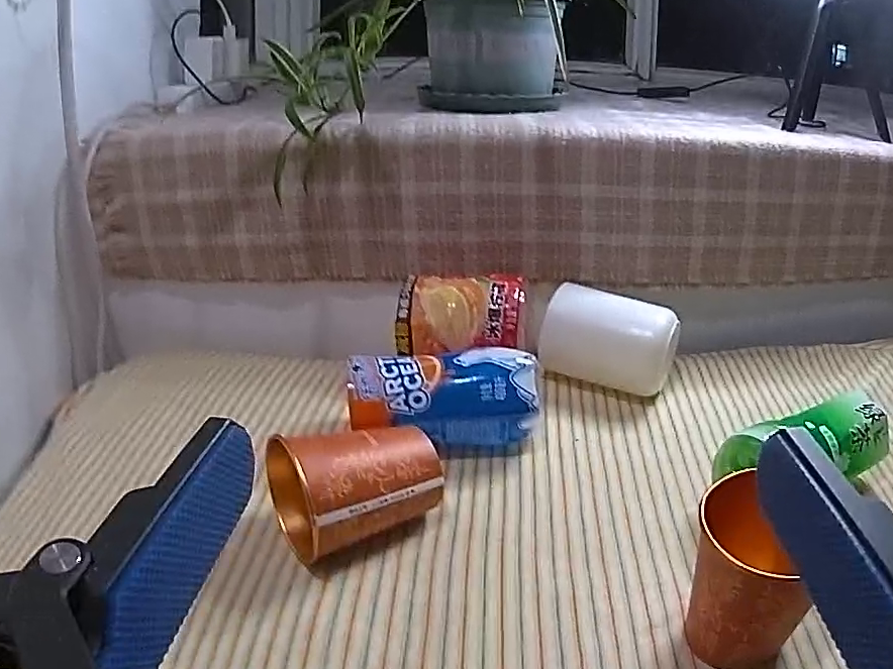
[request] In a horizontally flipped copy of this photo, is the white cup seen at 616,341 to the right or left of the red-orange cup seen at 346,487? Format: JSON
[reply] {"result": "left"}
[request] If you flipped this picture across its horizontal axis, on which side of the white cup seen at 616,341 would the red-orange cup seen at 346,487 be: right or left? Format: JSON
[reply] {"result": "left"}
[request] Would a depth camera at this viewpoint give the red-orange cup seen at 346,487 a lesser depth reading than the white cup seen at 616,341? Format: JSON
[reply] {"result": "yes"}
